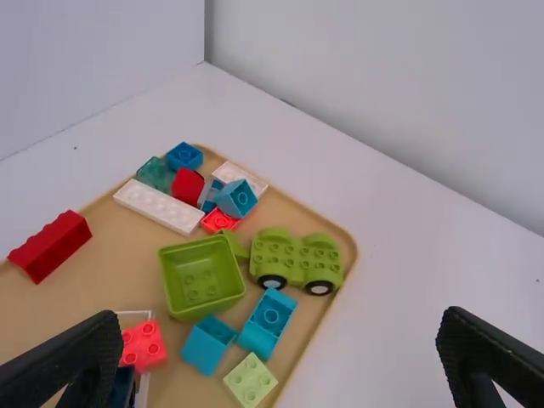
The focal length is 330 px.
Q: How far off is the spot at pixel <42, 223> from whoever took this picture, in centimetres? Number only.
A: 34.4
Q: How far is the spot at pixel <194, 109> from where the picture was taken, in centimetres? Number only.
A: 51.3
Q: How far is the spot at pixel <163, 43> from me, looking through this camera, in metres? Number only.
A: 0.506
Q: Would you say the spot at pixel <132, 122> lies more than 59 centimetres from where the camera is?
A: nope
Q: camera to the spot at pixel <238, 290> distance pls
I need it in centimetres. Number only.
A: 28.8
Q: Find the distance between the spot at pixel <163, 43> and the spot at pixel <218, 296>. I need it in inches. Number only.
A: 16.2
